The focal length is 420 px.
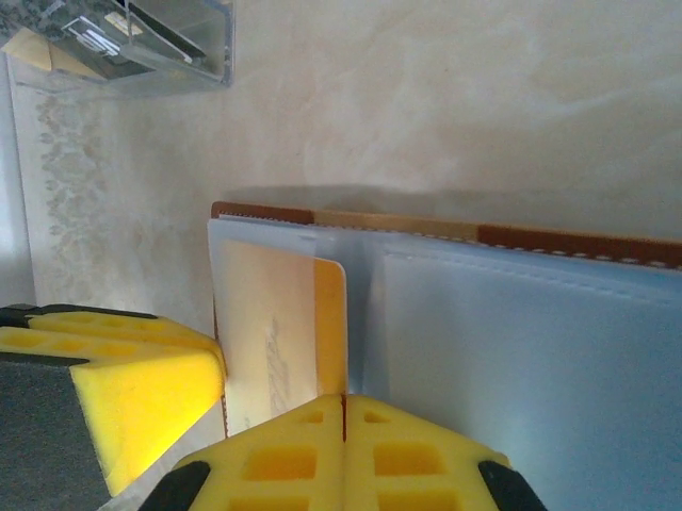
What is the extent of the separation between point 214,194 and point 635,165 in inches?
5.02

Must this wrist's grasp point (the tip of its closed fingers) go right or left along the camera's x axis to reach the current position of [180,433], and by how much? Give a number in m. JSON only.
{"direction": "left", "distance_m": 0.047}

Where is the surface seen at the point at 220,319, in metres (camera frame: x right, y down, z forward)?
(-0.039, 0.019, 0.136)

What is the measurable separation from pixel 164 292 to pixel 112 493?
0.347ft

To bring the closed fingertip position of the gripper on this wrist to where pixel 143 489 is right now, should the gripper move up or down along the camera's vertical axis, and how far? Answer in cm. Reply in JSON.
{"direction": "down", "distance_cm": 11.1}

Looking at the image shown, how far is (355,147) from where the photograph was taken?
100 mm

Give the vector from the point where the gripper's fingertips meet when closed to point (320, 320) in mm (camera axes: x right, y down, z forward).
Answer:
(-5, -21, 2)

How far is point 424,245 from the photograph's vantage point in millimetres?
80

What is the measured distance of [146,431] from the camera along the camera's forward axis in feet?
0.366

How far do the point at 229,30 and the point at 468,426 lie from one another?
0.130m

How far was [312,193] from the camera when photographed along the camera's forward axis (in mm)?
113

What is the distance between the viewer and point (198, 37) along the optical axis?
0.443 feet

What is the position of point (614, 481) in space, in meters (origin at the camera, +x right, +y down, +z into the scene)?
(0.040, 0.033, 0.061)

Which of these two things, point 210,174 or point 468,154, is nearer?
point 468,154

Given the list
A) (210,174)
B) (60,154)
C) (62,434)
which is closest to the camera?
(62,434)

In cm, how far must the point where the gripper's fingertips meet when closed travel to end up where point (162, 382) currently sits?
5.5

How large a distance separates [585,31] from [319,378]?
8.3cm

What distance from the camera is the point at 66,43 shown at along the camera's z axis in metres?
0.164

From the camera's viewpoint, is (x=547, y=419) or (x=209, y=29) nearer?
(x=547, y=419)

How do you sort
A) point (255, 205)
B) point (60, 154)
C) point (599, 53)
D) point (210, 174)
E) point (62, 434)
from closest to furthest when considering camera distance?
point (599, 53), point (62, 434), point (255, 205), point (210, 174), point (60, 154)

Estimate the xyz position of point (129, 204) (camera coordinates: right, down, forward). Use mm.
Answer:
(-112, -29, 220)

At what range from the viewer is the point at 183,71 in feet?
0.438

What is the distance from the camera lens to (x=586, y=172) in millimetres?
65

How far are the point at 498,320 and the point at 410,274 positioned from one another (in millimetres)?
19

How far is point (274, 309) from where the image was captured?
0.109 metres

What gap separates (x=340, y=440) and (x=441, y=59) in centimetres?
7.3

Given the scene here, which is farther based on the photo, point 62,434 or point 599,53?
point 62,434
